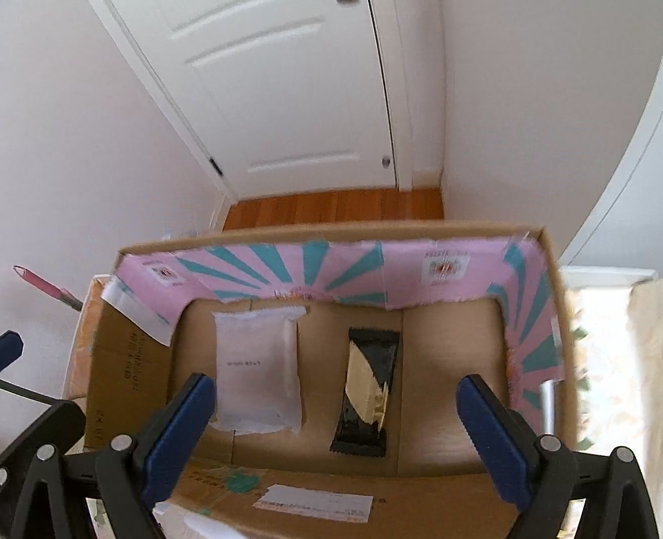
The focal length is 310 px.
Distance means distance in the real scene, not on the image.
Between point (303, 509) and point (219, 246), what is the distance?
169 mm

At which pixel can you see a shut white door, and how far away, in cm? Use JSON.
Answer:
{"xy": [282, 76], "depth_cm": 84.4}

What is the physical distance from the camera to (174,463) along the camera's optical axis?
0.220ft

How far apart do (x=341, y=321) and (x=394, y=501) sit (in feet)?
0.47

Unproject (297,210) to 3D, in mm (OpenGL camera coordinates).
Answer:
(-148, 263, -1337)

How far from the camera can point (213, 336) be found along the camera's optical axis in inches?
10.35

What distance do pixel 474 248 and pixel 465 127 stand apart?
0.64 meters

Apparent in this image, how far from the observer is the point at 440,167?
1157 millimetres

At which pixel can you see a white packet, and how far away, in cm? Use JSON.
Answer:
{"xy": [258, 366], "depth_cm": 21.3}

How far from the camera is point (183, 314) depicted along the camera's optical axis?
0.911ft

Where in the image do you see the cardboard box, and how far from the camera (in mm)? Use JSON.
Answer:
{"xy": [343, 517], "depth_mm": 120}

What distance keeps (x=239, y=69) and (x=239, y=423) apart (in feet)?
3.32

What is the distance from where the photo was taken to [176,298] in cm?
26.4

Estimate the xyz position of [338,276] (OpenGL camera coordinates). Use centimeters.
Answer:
(0.4, -0.5, -20.6)

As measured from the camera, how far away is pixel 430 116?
3.080ft

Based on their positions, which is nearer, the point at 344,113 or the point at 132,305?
the point at 132,305

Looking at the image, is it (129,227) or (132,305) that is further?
(129,227)

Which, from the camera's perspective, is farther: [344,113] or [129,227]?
[344,113]

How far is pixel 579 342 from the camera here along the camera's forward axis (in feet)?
0.63

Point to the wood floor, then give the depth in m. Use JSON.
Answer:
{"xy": [333, 206], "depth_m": 1.304}

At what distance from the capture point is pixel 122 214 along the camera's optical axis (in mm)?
819
